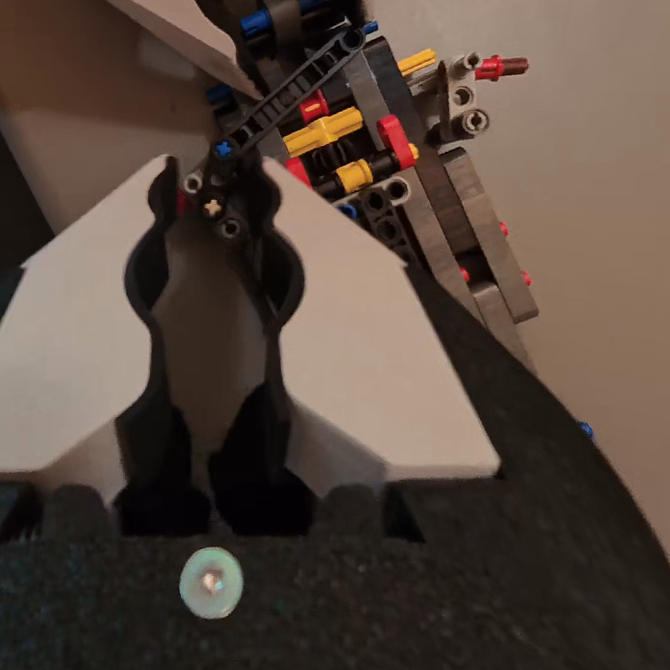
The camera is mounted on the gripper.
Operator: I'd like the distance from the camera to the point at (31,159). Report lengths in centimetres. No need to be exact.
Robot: 14 cm
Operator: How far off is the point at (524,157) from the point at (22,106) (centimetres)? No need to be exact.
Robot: 16 cm
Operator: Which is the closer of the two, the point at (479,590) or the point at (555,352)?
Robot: the point at (479,590)
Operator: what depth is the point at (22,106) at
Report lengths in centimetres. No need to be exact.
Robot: 14 cm
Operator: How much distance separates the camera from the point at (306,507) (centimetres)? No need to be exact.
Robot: 18 cm
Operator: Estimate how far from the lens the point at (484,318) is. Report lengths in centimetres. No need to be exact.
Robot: 17 cm
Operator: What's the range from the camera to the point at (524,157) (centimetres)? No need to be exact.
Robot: 18 cm
